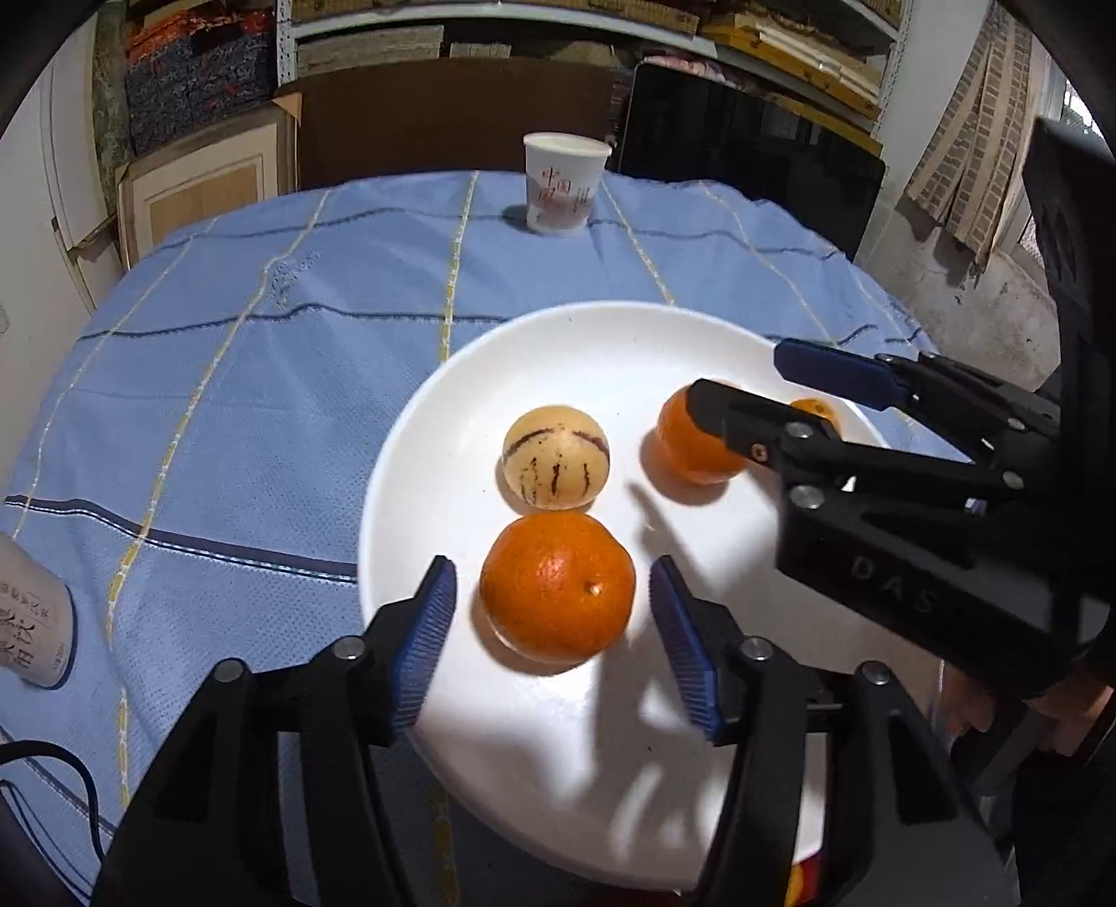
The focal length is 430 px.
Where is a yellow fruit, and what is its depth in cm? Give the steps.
Location: (556, 451)
Edge pixels: (502, 457), (609, 457)
Apparent size = 609 - 502 = 107 px
Actual size ~ 3.9 cm
Depth = focal length * actual size / apparent size = 430 * 3.9 / 107 = 15.7 cm
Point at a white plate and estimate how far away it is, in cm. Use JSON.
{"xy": [586, 763], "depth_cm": 11.4}
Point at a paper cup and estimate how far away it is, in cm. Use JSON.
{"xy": [563, 165], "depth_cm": 27.8}
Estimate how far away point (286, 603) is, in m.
0.14
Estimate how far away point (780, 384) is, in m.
0.22
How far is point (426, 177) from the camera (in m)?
0.39
